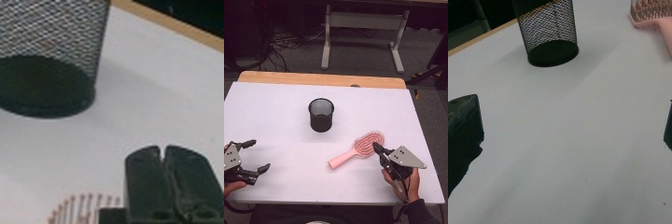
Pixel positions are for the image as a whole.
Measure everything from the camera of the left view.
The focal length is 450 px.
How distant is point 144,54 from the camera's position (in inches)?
16.61

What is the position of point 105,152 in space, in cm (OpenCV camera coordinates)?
(-0.3, 2.6, 27.4)

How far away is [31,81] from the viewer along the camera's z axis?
28.6 centimetres

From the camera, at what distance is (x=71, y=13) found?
26.8cm

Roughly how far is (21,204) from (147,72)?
19.7 cm

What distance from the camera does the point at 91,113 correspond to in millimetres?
312

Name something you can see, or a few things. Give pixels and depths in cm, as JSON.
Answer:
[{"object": "cup", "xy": [44, 21], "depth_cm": 26.7}]

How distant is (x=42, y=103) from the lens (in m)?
0.29

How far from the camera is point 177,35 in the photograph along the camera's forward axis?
1.586 feet

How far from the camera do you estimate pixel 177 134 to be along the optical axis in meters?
0.31

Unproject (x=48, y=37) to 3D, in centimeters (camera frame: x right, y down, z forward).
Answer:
(-3.7, -4.3, 27.2)

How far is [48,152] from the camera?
0.866 feet
